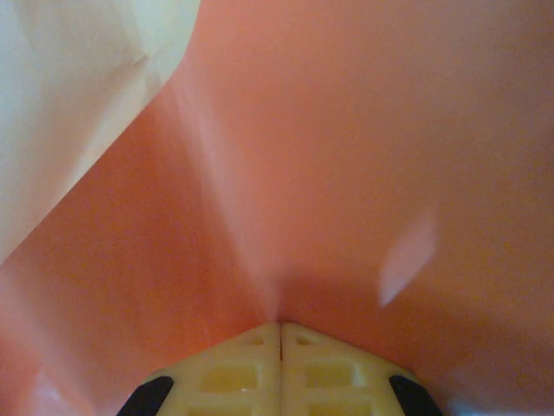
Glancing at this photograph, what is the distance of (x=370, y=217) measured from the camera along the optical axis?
65 mm

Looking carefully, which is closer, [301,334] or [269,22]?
[269,22]

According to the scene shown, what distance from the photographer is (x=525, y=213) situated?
5.0 cm

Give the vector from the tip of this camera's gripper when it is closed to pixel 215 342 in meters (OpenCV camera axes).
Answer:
(-0.020, 0.006, 0.013)

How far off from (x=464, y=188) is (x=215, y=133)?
53mm

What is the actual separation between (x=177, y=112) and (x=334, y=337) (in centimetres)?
6.7

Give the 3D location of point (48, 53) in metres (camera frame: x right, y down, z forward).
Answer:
(-0.070, -0.048, 0.103)

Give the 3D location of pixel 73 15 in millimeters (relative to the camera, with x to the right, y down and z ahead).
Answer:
(-55, -53, 91)

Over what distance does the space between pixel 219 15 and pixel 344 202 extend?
44mm

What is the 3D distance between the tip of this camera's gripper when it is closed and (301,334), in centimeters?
1.4

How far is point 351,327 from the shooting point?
78 millimetres

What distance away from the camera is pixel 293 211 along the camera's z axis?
2.97 inches

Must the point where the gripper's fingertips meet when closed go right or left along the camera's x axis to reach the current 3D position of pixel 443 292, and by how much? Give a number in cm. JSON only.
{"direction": "right", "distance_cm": 3.0}

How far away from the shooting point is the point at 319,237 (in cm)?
7.4

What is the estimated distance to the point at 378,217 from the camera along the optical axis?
6.4cm

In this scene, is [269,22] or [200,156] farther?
[200,156]

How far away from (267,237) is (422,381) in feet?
0.151

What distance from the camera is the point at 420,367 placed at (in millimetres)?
70

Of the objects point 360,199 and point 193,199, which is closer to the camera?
point 360,199

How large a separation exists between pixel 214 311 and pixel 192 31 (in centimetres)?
7.5

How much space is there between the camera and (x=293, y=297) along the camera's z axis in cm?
8.5

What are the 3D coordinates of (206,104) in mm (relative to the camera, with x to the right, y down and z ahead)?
(-16, -24, 77)

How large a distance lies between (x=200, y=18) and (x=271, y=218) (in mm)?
45

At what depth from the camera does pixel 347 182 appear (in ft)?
0.213
